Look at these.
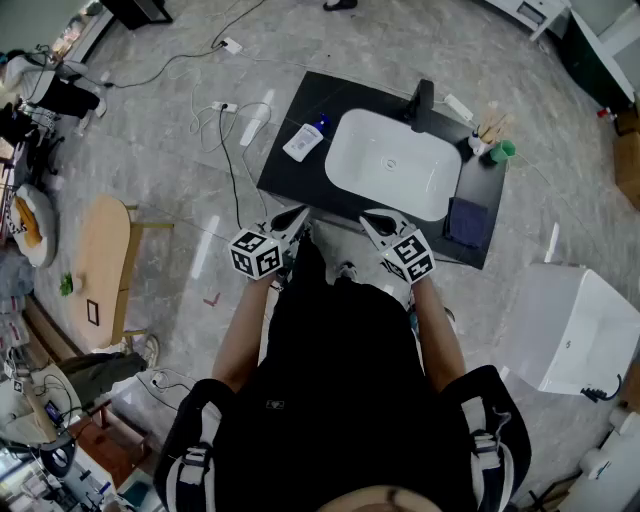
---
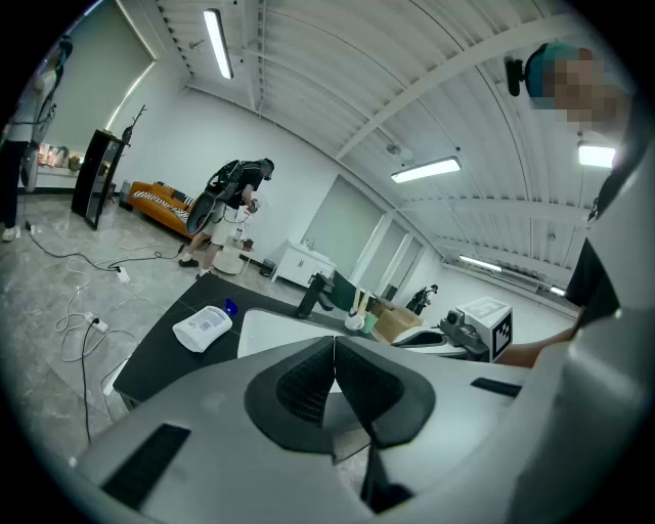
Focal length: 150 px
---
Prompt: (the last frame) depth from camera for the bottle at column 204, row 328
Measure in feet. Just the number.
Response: 0.8

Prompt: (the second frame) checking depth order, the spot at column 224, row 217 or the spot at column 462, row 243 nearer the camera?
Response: spot at column 224, row 217

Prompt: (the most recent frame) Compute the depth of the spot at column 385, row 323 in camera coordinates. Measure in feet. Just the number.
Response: 10.3

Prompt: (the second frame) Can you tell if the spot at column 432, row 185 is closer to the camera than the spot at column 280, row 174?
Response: Yep

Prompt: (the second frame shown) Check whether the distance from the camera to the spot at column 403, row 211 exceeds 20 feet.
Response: Nope

